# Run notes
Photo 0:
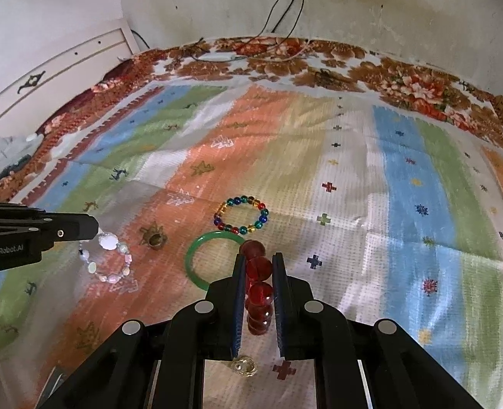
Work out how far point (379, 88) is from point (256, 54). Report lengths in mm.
455 millimeters
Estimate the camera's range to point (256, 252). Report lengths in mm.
123 millimeters
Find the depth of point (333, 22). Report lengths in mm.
659 millimeters
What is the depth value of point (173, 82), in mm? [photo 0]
671 millimeters
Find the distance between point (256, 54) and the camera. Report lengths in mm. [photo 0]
748 millimeters
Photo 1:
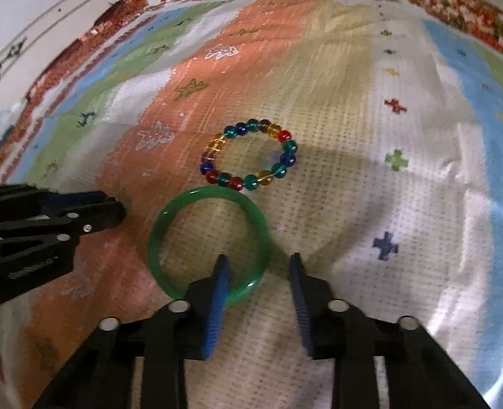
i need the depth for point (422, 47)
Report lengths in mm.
195 millimeters
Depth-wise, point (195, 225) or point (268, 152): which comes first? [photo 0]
Point (195, 225)
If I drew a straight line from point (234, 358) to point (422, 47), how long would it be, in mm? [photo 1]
378 millimeters
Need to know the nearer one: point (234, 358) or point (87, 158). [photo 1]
Point (234, 358)
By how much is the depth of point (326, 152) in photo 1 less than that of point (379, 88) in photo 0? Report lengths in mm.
421 millimeters
